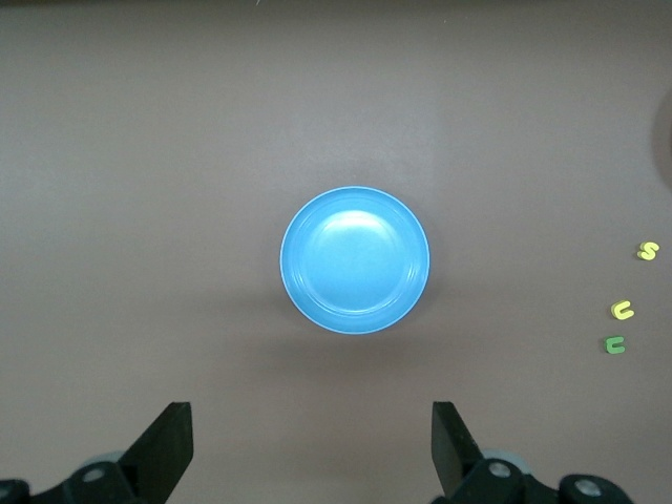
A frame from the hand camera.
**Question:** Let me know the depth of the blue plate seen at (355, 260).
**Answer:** 22 inches or so.

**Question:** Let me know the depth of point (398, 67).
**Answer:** 21 inches or so.

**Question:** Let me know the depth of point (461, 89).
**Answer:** 21 inches or so.

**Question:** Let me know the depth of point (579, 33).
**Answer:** 21 inches or so.

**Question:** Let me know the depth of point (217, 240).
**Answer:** 22 inches or so.

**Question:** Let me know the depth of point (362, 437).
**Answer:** 23 inches or so.

